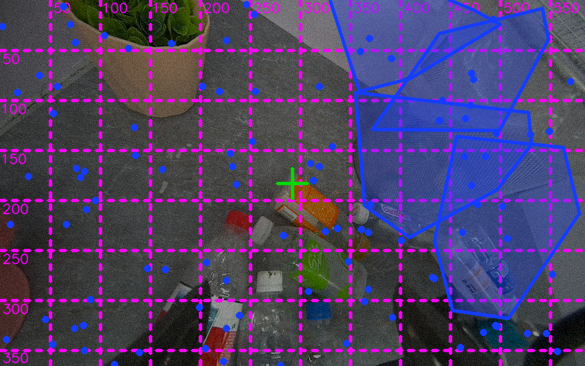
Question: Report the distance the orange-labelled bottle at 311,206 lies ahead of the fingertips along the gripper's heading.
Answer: Still 6.9in.

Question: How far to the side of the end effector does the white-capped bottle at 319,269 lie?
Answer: 1.2in to the right, approximately.

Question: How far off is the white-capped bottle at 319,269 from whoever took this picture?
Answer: About 9.9in.

